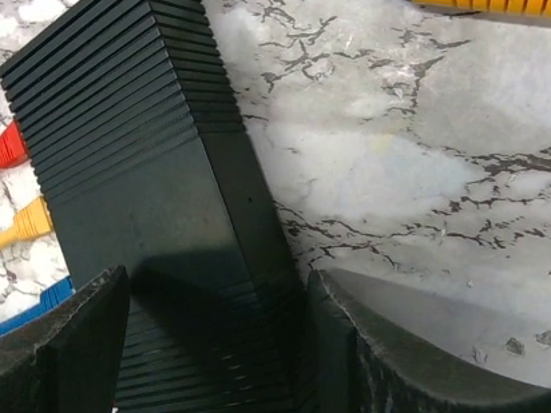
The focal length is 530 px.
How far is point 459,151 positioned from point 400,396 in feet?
0.265

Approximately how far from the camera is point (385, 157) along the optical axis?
140 mm

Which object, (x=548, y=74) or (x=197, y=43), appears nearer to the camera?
(x=548, y=74)

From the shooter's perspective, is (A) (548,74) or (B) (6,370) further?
(A) (548,74)

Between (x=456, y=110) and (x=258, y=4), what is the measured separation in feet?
0.205

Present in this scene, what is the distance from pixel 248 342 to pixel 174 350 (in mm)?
24

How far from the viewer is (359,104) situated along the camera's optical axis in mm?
141

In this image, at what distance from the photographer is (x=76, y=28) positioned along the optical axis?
14.4 cm

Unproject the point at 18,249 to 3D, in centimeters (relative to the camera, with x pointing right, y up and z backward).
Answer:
(-10.8, -1.8, -21.2)

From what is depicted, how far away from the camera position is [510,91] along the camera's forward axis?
12.5cm

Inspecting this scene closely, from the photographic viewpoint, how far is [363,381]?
0.281 feet

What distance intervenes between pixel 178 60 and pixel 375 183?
0.200ft

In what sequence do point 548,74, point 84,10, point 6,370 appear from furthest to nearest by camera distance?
point 84,10 > point 548,74 > point 6,370

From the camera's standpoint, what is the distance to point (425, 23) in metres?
0.131

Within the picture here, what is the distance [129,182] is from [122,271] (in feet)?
0.081

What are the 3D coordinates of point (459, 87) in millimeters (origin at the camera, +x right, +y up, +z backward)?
(44, 29, -130)

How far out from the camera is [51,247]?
7.96 inches

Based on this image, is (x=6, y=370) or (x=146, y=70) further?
(x=146, y=70)

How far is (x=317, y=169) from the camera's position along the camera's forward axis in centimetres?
14.9

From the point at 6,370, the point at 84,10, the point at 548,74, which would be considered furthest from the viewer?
the point at 84,10

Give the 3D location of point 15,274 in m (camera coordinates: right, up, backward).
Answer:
(-0.111, -0.029, -0.216)

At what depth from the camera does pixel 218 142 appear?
13.9 cm

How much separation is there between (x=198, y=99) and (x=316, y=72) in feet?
0.109
